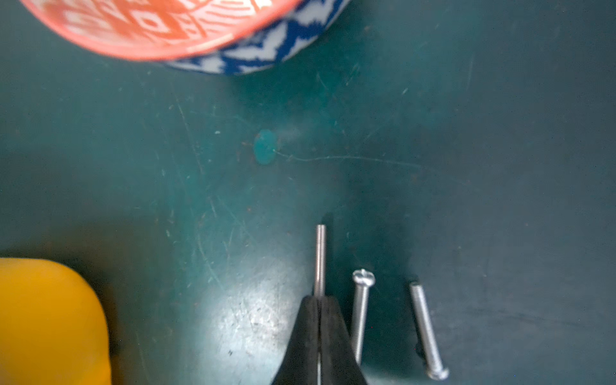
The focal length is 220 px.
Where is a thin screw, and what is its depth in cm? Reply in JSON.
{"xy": [320, 260], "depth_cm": 9.4}
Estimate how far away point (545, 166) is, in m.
0.09
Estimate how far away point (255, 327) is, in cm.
10.4
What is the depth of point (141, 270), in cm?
11.4
